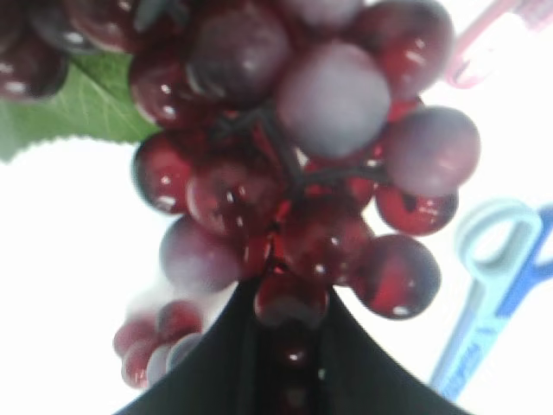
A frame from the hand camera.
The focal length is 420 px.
How far away does the point at column 535, row 173 sit from the point where this was shot? Answer in a sentence. -> It's 15.2 cm away.
More than 9.8 cm between the camera and the point at column 497, row 222? -> Yes.
Check whether the point at column 495, row 354 lies at a greater depth than the point at column 435, row 35. -> Yes.
Please tell me the depth of the point at column 164, row 181 as seen from the camera. Tell me briefly. -> Roughly 10.4 cm.
How far from the camera would you say the point at column 323, row 143 is? Tell me briefly. -> Approximately 8.5 cm.
What distance separates the point at column 301, row 380 from the camera? Tell me briefly. -> 9.6 cm.
Not the pixel distance, the real one: how far is the point at column 435, row 35 from the point at column 497, row 222? Answer in a sentence. -> It comes to 9.8 cm.
